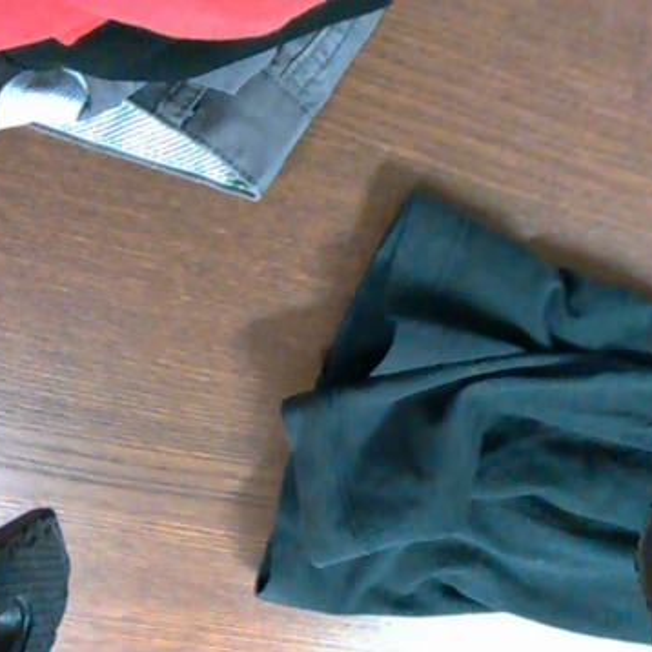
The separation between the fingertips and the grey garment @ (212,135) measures 6.4 inches.
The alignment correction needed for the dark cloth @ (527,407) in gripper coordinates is 2.9 inches right and 2.7 inches down.
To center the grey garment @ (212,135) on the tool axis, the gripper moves 2.0 inches left and 1.6 inches up.
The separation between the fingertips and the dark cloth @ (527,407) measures 6.9 inches.
